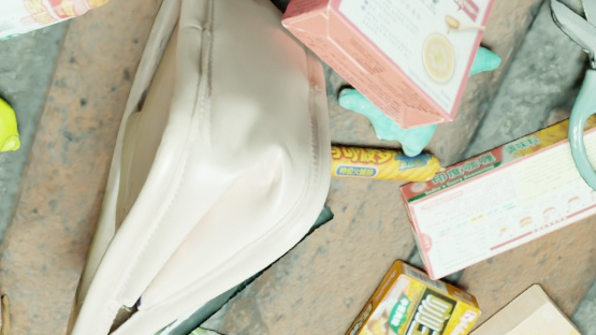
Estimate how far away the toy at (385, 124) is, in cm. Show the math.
Edges: (341, 106), (501, 59)
Actual span ≈ 11.2 cm
Apparent span = √((501 − 341)² + (106 − 59)²) = 167 px
Focal length ≈ 990 px
Distance from the camera = focal length × actual span ÷ apparent span = 990 × 11.2 ÷ 167 = 66.4 cm
